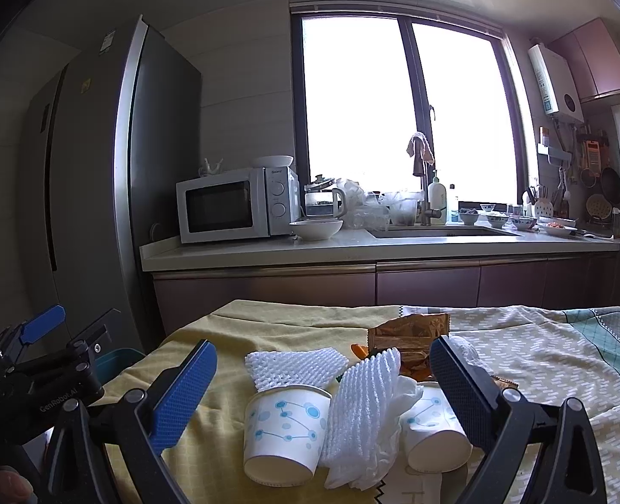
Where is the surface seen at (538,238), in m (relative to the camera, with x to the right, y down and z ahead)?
(0.843, -0.066, 0.703)

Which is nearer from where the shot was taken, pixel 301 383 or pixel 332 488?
pixel 332 488

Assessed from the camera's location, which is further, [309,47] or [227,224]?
[309,47]

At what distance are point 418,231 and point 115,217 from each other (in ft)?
3.86

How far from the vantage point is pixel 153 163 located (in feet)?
2.73

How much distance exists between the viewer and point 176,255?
77.5 cm

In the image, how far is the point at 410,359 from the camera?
0.902 feet

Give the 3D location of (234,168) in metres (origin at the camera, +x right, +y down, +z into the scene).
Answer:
(-0.381, -0.421, 1.236)

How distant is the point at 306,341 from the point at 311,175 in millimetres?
1096

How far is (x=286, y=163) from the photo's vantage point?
98.7 cm

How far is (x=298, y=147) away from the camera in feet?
4.22

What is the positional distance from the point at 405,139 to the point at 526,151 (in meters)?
0.87

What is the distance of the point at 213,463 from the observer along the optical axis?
16.3 centimetres

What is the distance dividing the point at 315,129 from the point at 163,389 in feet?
4.65

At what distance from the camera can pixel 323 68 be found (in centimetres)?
122.6

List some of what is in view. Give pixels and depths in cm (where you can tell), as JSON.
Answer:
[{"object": "blue bin", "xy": [115, 360], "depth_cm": 42.0}, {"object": "cloth-covered table", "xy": [555, 357]}, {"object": "brown wrapper", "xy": [405, 332], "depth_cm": 28.6}, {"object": "white foam net", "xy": [358, 404]}]

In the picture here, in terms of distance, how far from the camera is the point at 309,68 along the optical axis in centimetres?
123.1

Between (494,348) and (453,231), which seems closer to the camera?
(494,348)
